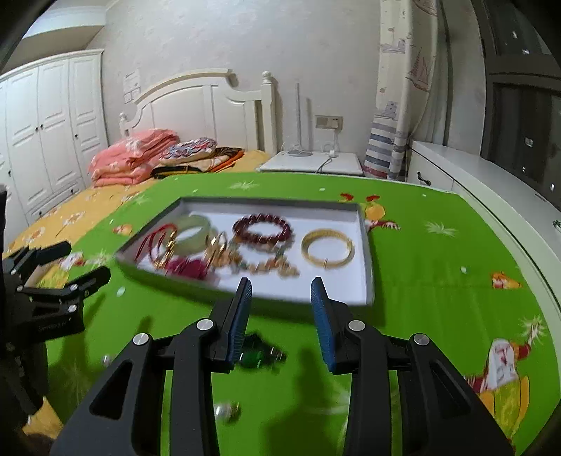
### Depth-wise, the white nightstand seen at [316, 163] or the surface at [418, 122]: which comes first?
The surface at [418, 122]

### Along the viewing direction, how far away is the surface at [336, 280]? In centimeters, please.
21.0cm

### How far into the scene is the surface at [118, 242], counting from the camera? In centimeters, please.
29.2cm

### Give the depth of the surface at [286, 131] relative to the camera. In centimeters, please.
132.6cm

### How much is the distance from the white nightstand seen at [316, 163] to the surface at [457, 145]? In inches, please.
29.3in

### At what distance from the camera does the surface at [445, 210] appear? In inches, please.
12.8in

